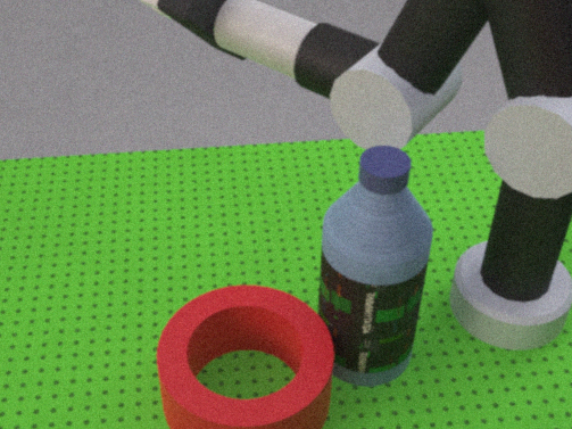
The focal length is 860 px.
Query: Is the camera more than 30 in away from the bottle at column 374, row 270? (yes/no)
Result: No.
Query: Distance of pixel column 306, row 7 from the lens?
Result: ~94.0 in.
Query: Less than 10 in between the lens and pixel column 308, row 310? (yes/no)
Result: No.
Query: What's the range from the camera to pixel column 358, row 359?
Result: ~22.7 in.
